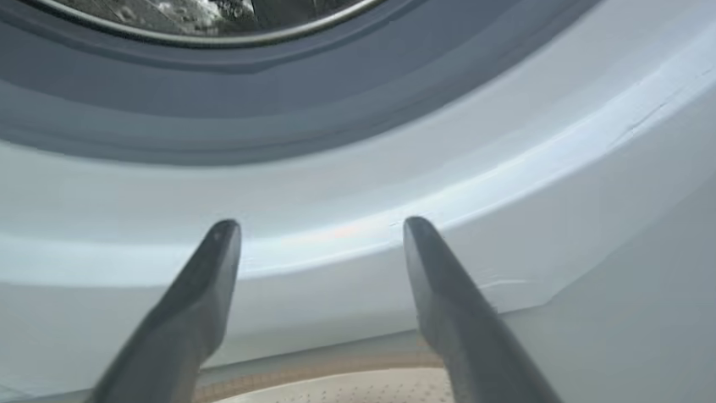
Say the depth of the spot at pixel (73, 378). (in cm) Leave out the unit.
35.9
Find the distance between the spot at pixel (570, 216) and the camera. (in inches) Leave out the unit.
11.8
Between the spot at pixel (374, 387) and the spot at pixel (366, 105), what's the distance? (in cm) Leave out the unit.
25.1
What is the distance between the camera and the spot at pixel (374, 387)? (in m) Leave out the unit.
0.347
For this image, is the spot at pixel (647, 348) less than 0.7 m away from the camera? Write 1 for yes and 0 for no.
1
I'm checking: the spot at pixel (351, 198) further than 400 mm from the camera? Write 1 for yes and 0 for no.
0
